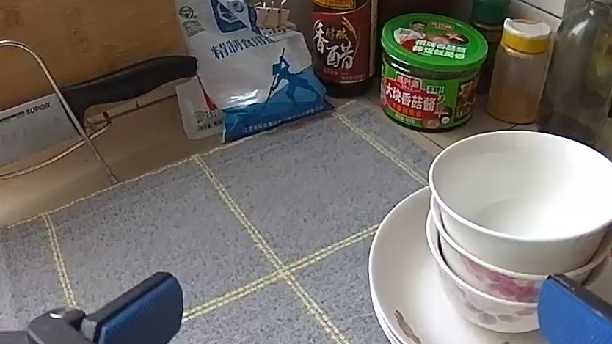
(1) With pixel x growing to the right, is the x of the knife at column 14, row 134 minus the x of the green-lidded jar at column 434, row 54 negative or positive?
[A] positive
[B] negative
Solution: [B] negative
(2) Hauling the green-lidded jar at column 434, row 54 over to the knife at column 14, row 134, which side of the green-lidded jar at column 434, row 54 is the leading side, right or left?
[A] left
[B] right
Solution: [A] left
